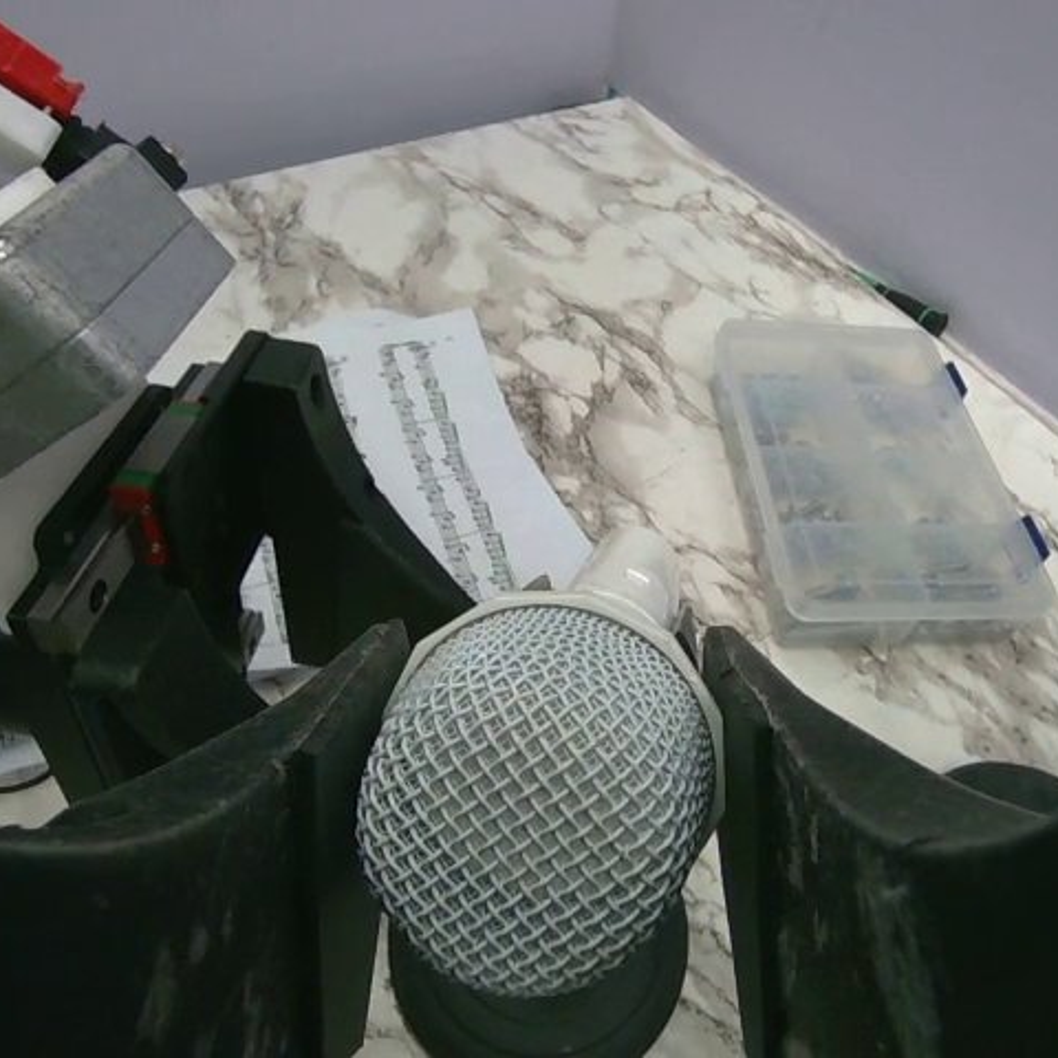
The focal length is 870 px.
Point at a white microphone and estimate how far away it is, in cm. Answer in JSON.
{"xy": [541, 799], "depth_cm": 10.0}
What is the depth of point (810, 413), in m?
0.462
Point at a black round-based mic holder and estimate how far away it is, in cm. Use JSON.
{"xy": [609, 1019], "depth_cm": 30.6}
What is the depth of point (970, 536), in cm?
43.0
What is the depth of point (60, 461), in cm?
15.1
